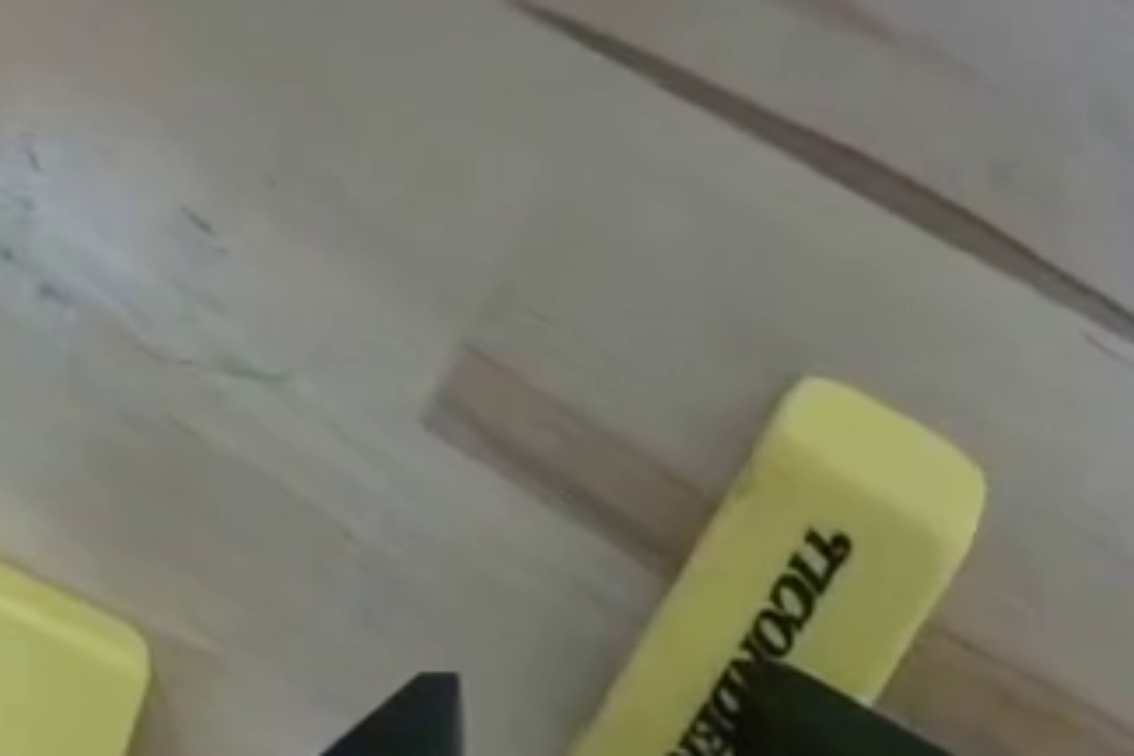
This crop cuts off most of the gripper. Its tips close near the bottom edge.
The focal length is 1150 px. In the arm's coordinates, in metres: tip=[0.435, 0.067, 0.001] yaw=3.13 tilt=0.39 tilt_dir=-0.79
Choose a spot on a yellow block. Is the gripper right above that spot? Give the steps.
Yellow block: at (834, 544)
Where the gripper would land: (643, 713)
Error right in the picture ≈ 0.019 m
Error up in the picture ≈ 0.018 m
Picture right, in the arm's axes = (cos(yaw), sin(yaw)) = (cos(3.13), sin(3.13)) = (-1.000, 0.012)
Picture up, in the arm's axes = (-sin(yaw), cos(yaw)) = (-0.012, -1.000)
Move = error right * picture right + error up * picture up = 0.019 * (-1.000, 0.012) + 0.018 * (-0.012, -1.000) = (-0.019, -0.018) m
Goal = tip + move = (0.435, 0.067) + (-0.019, -0.018) = (0.416, 0.049) m
Length of the move = sqrt((-0.019)^2 + (-0.018)^2) = 0.026 m
Lined up (within 0.02 m)? 0.026 >= 0.02, so no
